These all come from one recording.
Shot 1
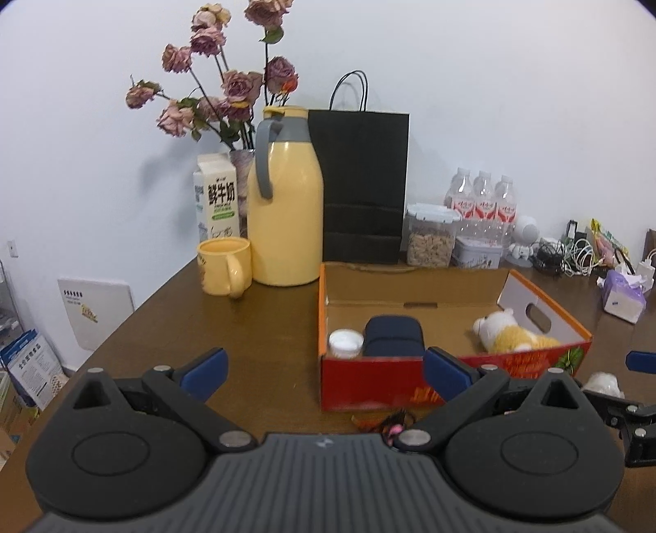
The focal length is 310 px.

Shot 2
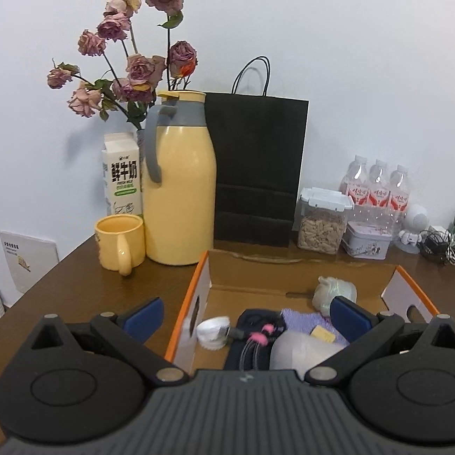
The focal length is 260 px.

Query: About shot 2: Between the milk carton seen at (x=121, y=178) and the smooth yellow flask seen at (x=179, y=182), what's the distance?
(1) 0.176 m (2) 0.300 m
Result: 1
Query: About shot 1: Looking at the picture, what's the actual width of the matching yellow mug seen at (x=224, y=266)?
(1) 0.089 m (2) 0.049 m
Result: 1
